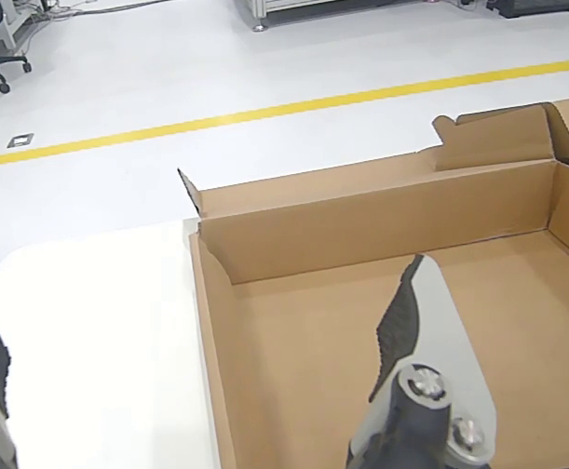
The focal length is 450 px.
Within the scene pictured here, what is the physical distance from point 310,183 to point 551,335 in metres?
0.336

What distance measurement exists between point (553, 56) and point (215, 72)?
1651mm

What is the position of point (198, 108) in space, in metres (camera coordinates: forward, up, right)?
(2.159, 0.622, -0.412)

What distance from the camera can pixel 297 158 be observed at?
182.3 cm

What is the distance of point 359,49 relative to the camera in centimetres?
255.7

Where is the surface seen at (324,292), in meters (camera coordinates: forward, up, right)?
(0.396, -0.049, 0.033)

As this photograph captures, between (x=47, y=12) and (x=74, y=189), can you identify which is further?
(x=47, y=12)

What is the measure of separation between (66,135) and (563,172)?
2114 millimetres

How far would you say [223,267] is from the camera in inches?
15.48

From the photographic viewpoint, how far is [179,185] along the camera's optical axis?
5.617 ft

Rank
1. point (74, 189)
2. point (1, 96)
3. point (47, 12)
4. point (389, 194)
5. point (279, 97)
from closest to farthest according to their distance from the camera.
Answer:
1. point (389, 194)
2. point (74, 189)
3. point (279, 97)
4. point (1, 96)
5. point (47, 12)

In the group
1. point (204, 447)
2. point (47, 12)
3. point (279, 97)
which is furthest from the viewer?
point (47, 12)

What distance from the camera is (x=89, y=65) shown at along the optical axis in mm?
2685

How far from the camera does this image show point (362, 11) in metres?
2.979

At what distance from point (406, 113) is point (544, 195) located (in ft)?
5.554

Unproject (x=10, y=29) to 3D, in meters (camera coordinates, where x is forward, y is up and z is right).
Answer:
(2.844, 1.511, -1.950)

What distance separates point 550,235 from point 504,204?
0.174ft

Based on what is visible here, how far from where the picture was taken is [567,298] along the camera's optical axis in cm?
39.1

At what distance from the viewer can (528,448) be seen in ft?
0.982

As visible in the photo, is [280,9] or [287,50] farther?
[280,9]

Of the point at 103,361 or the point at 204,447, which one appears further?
the point at 103,361

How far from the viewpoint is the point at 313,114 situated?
206.2cm

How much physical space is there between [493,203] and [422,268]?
342mm
